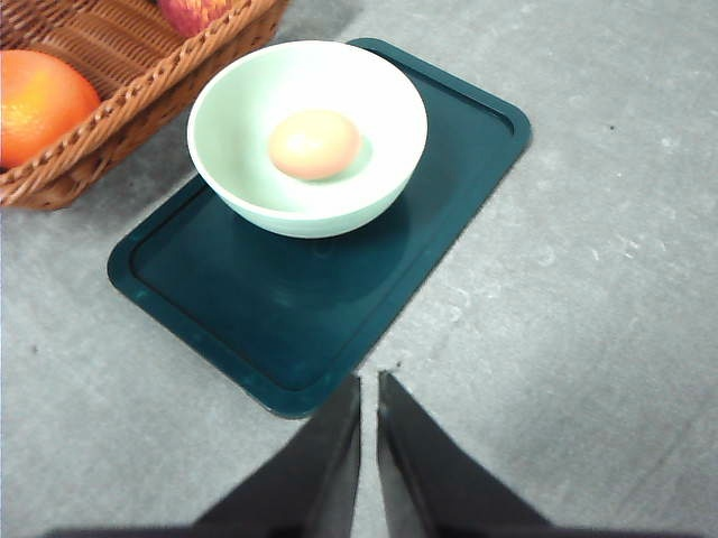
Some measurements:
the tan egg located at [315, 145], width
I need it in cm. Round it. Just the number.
6
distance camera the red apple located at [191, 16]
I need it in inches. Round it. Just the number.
14
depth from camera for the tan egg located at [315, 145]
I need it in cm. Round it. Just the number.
31
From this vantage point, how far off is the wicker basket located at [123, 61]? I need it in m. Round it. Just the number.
0.39
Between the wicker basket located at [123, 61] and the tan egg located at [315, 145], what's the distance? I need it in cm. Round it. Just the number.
19
